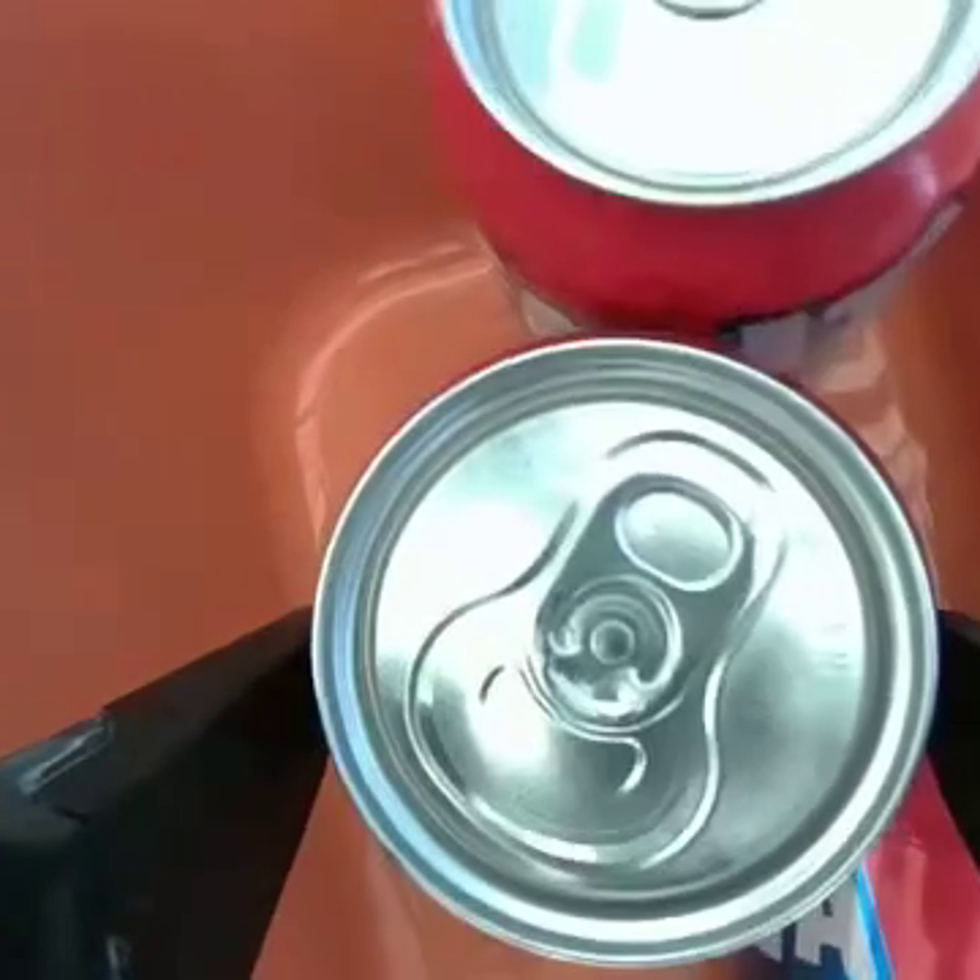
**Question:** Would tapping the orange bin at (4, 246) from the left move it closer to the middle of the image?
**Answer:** Yes

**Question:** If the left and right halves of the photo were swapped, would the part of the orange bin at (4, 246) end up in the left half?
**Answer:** No

